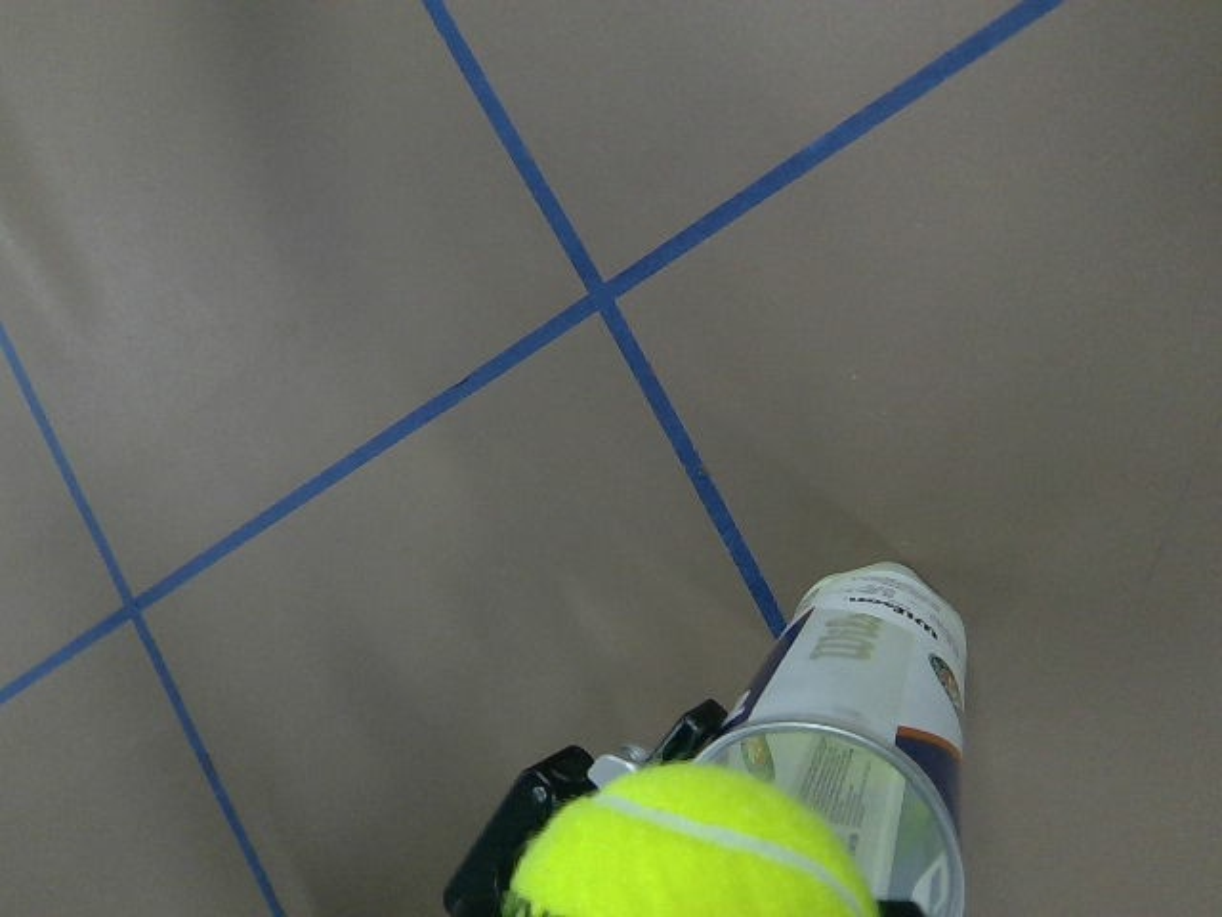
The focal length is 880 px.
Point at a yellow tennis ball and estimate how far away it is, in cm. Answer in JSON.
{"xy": [680, 839], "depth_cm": 13.9}
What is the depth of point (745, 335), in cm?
42.7
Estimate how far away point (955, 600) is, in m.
0.41
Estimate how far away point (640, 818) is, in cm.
14.4
